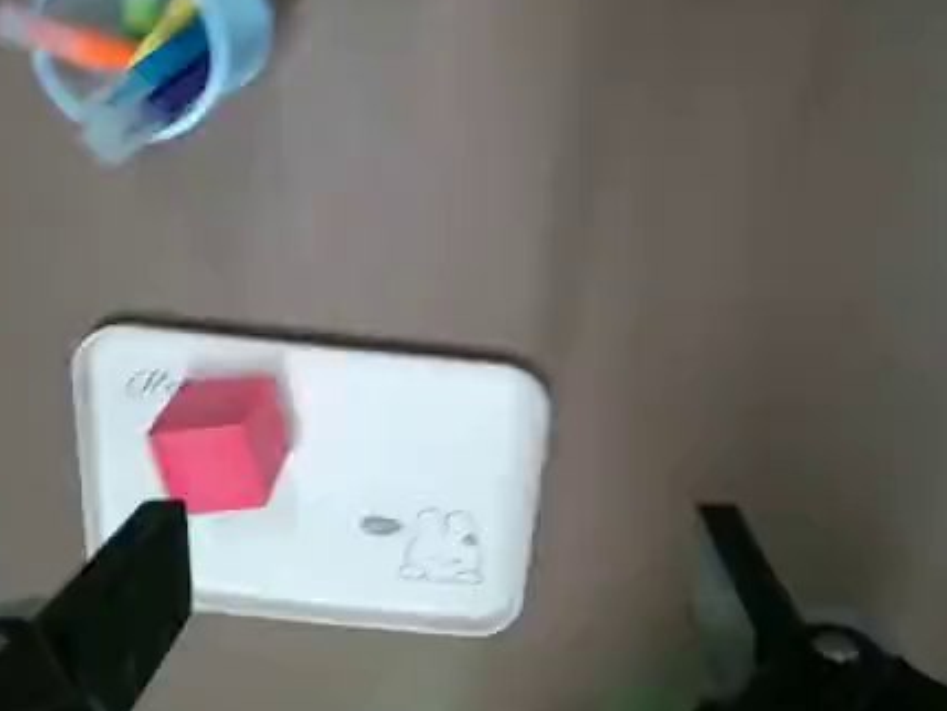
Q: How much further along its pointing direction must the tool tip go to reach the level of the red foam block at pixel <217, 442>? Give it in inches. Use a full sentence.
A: The gripper's remaining advance to be level with the red foam block at pixel <217, 442> is 13.2 inches.
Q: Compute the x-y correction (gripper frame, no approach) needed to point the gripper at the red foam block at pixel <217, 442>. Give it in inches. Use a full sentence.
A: The sideways and vertical offset from the gripper's axis to the red foam block at pixel <217, 442> is 6.3 inches left and 4.4 inches down.
